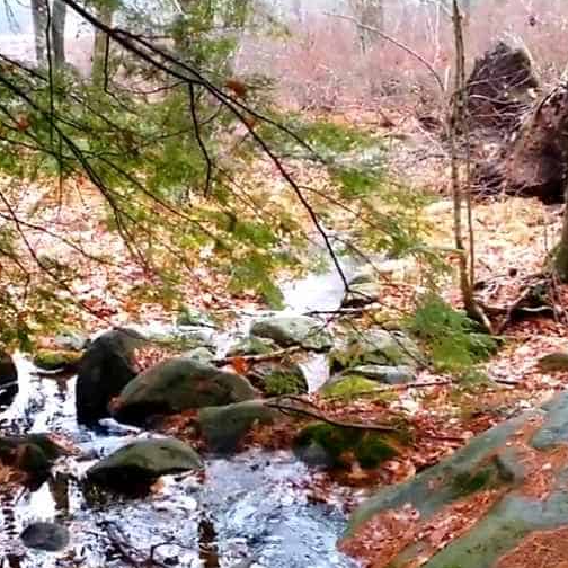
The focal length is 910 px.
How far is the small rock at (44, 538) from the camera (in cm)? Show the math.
Opposite edges: (21, 532), (69, 540)
Actual span ≈ 34.7 cm
Apparent span = √((69 − 21)² + (540 − 532)²) = 49 px
Distance = focal length × actual span ÷ apparent span = 910 × 34.7 ÷ 49 = 644.4 cm
